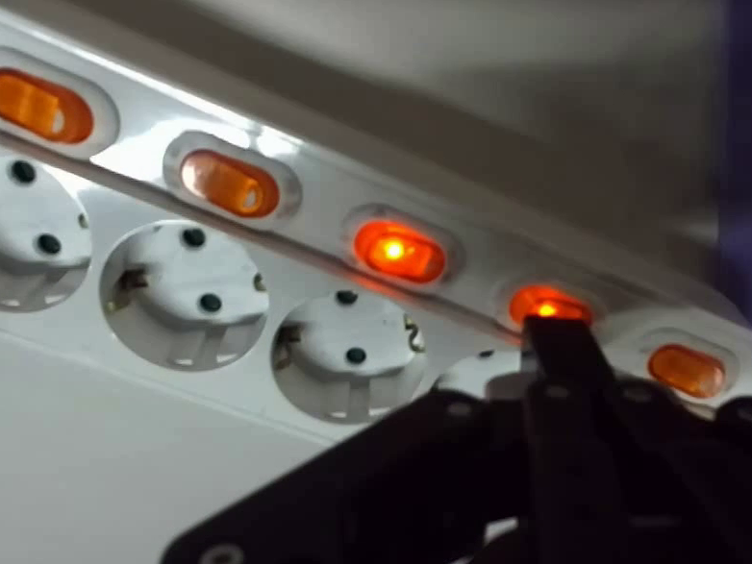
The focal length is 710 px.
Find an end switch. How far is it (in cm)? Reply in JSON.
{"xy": [686, 370], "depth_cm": 18.6}
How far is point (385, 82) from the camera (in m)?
0.18
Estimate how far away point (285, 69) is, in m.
0.18
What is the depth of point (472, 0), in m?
0.18
